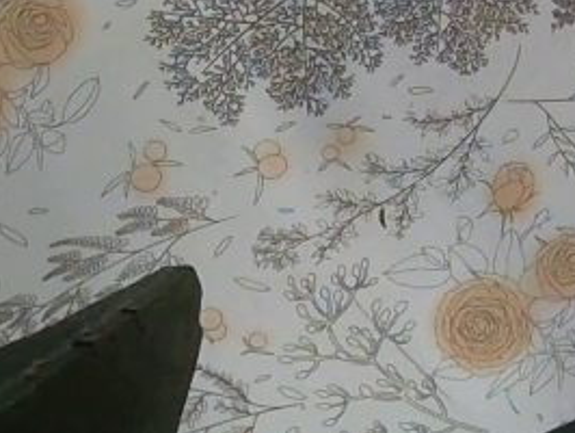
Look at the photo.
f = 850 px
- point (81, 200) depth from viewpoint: 13.4in
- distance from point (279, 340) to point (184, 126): 3.6in
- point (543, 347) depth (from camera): 13.1in
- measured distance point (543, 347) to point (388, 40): 5.4in
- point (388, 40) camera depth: 12.3in
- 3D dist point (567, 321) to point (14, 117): 8.9in
